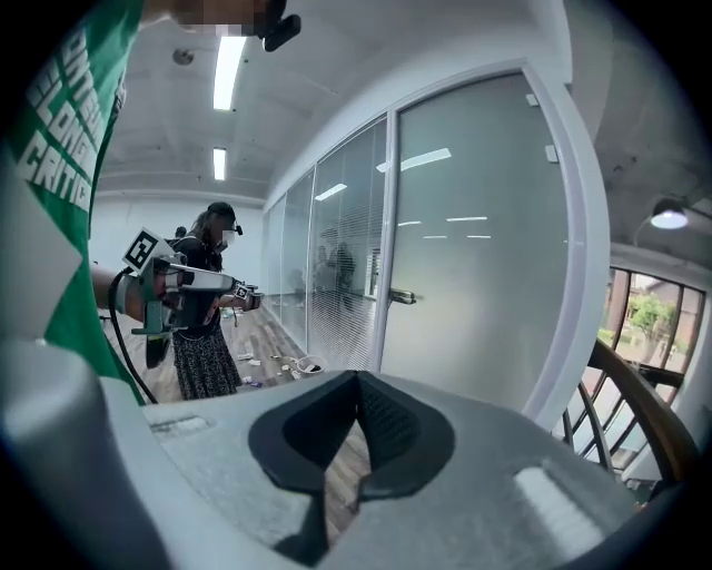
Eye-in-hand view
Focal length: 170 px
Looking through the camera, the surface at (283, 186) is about 103.8 inches away.
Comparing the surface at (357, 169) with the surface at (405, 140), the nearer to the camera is the surface at (405, 140).
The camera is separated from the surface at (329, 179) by 58.3 inches.
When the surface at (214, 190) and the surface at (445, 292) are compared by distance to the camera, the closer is the surface at (445, 292).
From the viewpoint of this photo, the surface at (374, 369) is 43.8 inches away.
